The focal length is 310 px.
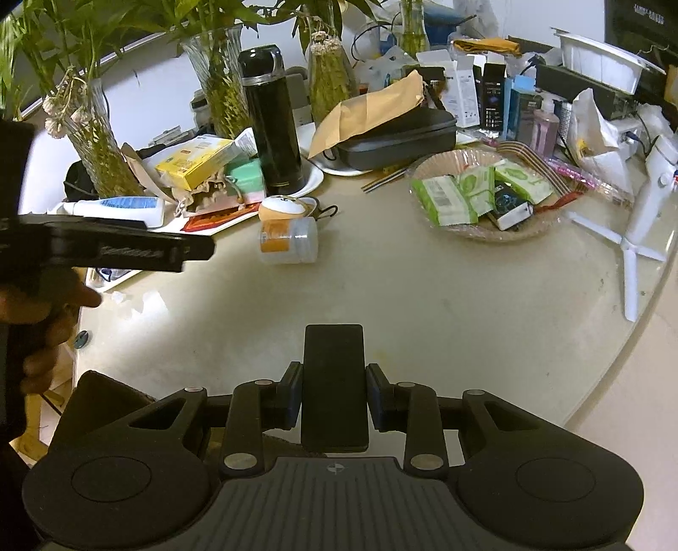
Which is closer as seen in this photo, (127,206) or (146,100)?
(127,206)

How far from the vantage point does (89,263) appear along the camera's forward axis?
0.421 ft

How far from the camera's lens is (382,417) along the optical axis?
0.309 feet

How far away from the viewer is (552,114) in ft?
1.373

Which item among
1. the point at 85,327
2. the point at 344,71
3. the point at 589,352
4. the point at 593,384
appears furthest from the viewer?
the point at 344,71

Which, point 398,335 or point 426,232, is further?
point 426,232

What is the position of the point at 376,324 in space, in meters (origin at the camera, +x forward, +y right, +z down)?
(0.309, 0.041, 0.029)

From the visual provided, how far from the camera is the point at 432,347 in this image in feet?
0.929

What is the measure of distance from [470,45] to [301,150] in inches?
21.29

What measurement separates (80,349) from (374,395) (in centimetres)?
43.3

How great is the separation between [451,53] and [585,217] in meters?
0.407

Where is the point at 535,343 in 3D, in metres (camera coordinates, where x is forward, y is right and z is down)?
(0.265, 0.197, 0.047)

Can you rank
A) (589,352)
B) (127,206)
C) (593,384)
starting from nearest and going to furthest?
(593,384) < (589,352) < (127,206)

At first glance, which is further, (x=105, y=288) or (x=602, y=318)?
(x=105, y=288)

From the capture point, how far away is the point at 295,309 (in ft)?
1.099

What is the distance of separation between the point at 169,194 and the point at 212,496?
1.683 feet

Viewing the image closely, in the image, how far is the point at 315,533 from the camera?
0.127ft

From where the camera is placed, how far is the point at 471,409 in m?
0.077

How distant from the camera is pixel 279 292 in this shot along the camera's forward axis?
354mm

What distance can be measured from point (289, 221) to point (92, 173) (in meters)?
0.416

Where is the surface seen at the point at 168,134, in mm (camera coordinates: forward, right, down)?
(784, -506, -490)

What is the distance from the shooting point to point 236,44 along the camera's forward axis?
391mm

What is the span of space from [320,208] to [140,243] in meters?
0.298
